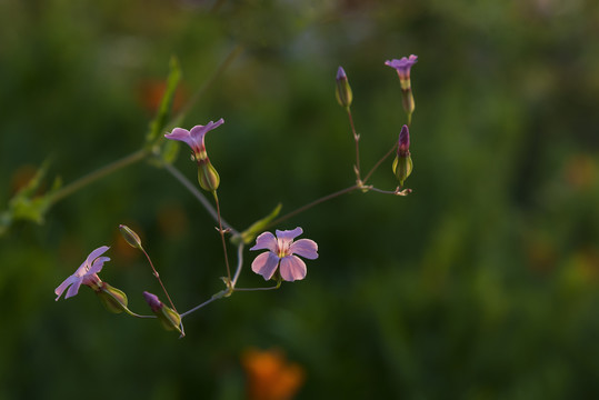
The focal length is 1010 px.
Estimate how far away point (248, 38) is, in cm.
35.0
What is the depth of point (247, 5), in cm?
35.7
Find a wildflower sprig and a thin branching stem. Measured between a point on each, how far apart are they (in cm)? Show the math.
Wildflower sprig: at (208, 181), depth ≈ 25.4 cm
Thin branching stem: at (312, 205), depth ≈ 24.5 cm
Difference in the image plane ≈ 2.7 cm
Depth difference = 25.4 - 24.5 = 0.9 cm
Distance = sqrt(difference in the image plane^2 + depth difference^2) = sqrt(2.7^2 + 0.9^2) = 2.8 cm
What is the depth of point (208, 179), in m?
0.254
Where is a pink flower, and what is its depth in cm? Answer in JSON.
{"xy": [283, 255], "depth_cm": 23.3}
